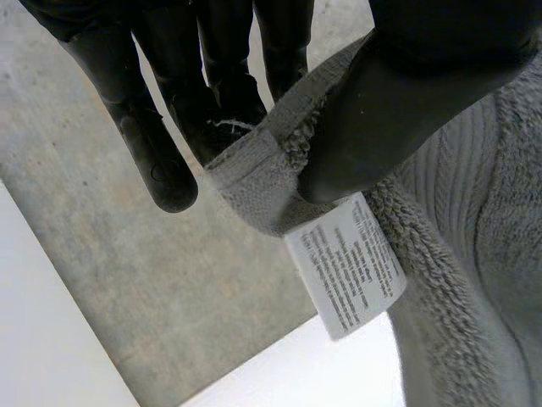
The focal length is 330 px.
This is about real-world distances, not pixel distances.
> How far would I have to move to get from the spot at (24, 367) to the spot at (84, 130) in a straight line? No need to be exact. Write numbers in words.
four hundred eighteen millimetres
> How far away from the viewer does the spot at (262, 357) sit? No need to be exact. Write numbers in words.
six hundred fifty-nine millimetres
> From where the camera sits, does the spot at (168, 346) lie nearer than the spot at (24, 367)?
no
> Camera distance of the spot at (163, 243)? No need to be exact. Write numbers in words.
six hundred sixty millimetres
